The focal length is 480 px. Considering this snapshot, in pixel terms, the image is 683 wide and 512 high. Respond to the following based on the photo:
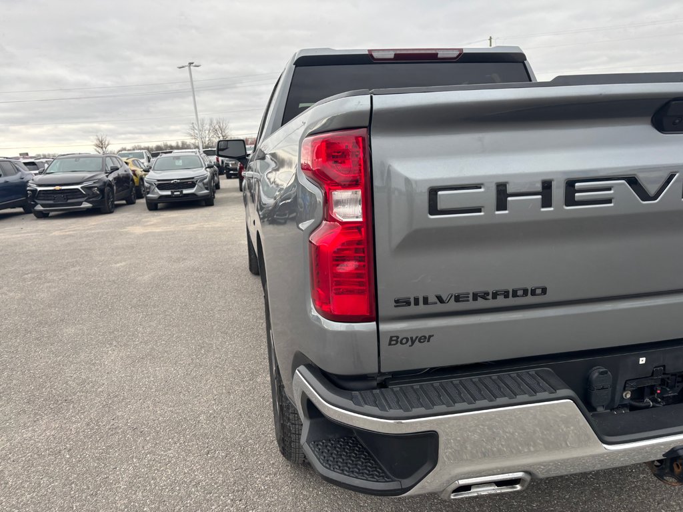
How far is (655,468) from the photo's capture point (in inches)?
68.5

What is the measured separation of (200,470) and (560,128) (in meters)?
2.18

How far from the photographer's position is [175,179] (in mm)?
13430

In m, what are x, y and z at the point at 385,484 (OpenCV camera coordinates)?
(0.14, 0.72, 1.50)

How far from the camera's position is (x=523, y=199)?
1455mm

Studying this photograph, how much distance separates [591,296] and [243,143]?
11.7ft

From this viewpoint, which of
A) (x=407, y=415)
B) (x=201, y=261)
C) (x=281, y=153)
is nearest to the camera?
(x=407, y=415)

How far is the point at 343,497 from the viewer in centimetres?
217

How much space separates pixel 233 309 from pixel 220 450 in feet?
7.80

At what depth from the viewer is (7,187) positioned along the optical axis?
13.2 metres

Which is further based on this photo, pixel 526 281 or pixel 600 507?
pixel 600 507

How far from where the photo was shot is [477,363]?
1631 mm

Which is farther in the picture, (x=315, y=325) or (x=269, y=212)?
(x=269, y=212)

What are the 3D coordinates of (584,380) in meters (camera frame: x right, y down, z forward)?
(0.86, 0.44, 1.71)

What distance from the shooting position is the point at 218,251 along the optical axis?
7695mm

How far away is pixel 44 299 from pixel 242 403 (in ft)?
12.0

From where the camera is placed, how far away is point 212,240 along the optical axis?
8680 millimetres

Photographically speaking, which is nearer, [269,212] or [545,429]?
[545,429]

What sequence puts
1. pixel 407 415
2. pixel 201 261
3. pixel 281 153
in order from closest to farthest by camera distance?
pixel 407 415, pixel 281 153, pixel 201 261

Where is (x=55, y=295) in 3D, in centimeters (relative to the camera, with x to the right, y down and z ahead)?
(-332, 45, 557)

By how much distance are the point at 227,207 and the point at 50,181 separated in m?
4.58

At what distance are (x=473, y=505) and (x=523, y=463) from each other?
2.42 feet

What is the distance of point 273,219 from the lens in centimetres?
201
